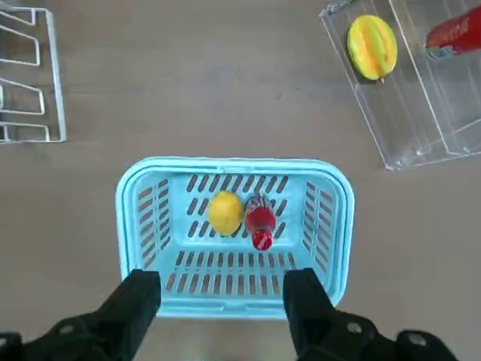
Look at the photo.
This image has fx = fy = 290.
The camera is 55 centimetres above the table.
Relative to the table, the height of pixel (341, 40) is 0 centimetres.
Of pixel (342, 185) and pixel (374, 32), pixel (374, 32) is lower.
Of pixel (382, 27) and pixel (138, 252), pixel (382, 27) is lower.
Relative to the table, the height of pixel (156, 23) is 0 centimetres.
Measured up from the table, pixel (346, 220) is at 18 centimetres.
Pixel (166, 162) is 18 centimetres above the table.
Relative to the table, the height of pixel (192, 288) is 13 centimetres.
